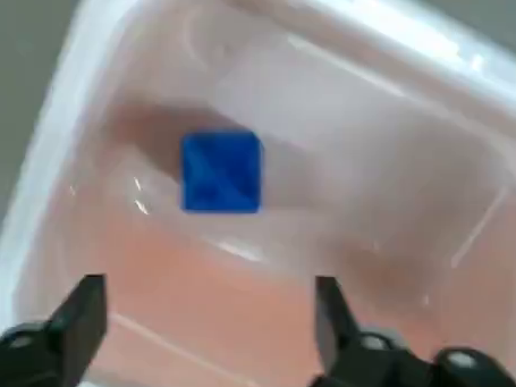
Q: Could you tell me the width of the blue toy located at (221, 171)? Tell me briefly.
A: 2.3 inches or so.
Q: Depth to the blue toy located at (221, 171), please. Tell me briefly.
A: Depth: 12.1 inches.
